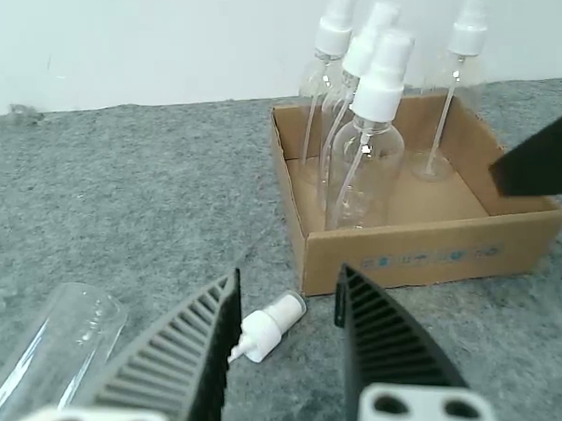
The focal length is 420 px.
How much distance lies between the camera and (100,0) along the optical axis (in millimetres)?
398

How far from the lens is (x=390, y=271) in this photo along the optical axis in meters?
0.258

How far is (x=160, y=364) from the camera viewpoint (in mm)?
86

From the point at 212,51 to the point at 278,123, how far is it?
5.59 inches

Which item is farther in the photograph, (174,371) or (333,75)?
(333,75)

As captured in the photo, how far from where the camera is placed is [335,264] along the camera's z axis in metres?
0.247

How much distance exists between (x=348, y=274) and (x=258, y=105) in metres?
0.374

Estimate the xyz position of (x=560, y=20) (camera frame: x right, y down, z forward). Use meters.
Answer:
(0.302, -0.205, 0.449)

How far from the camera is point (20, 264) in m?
0.303

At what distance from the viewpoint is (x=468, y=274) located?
0.881 ft

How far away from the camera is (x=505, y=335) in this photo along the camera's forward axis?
24.5cm

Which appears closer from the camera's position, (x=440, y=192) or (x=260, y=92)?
(x=440, y=192)

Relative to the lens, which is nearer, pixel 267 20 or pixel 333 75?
pixel 333 75

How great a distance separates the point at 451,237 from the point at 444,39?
303mm

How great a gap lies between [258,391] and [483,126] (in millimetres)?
254

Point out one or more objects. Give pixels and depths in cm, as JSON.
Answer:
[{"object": "cardboard box", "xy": [428, 252], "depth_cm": 24.8}, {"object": "table", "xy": [130, 200], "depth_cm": 34.9}]

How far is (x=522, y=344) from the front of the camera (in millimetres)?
241

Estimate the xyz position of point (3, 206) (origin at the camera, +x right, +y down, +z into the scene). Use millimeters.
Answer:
(-229, -3, 350)
